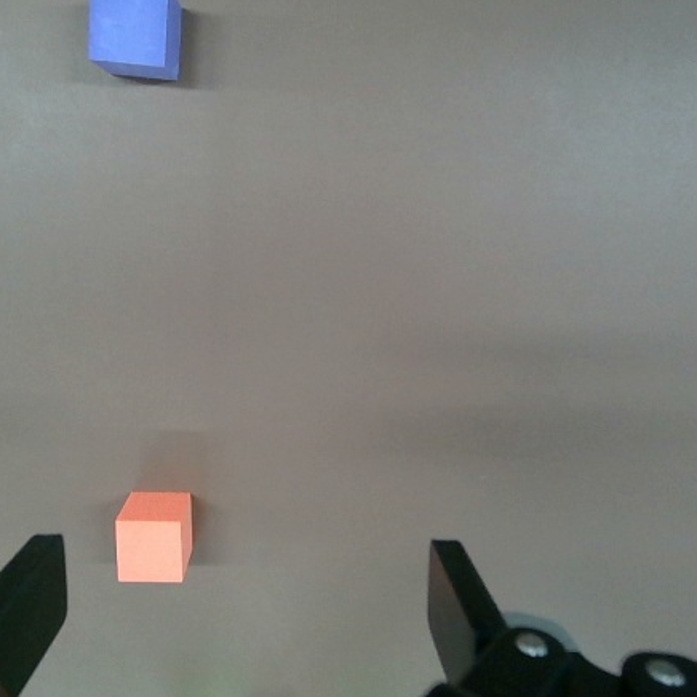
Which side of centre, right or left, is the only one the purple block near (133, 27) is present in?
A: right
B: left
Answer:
B
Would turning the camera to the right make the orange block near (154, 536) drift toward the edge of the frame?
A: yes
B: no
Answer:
A
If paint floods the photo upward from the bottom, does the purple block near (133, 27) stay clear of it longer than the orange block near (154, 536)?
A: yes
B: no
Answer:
A
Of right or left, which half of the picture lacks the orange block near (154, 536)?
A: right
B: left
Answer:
A
